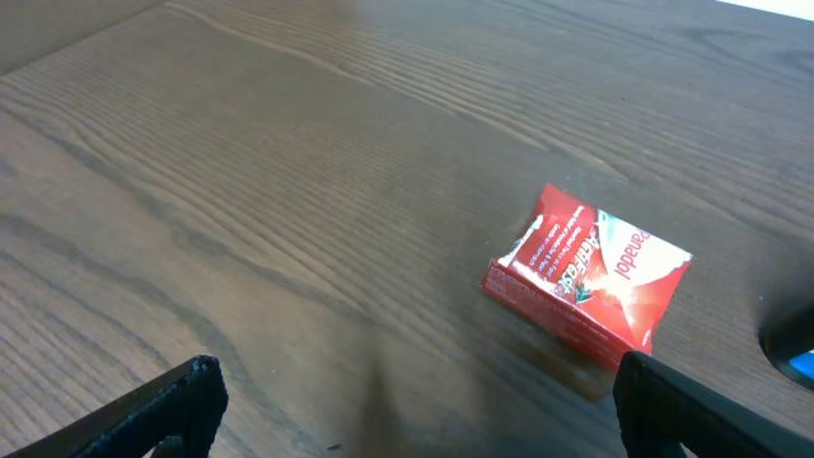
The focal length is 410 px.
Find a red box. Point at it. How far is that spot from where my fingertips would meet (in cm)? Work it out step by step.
Where the fingertips would meet: pixel (405, 375), depth ≈ 9.5 cm
Red box: pixel (586, 275), depth ≈ 20.3 cm
Ahead = object depth - fingertip depth = 20.3 - 9.5 = 10.8 cm
Right of the fingertips ≈ 8.8 cm
Down from the fingertips ≈ -1.1 cm
Straight-line distance = sqrt(ahead^2 + right^2 + down^2) = sqrt(10.8^2 + 8.8^2 + (-1.1)^2) = 14.0 cm
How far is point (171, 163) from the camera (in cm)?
29.8
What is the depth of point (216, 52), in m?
0.389
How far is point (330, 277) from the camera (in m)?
0.241
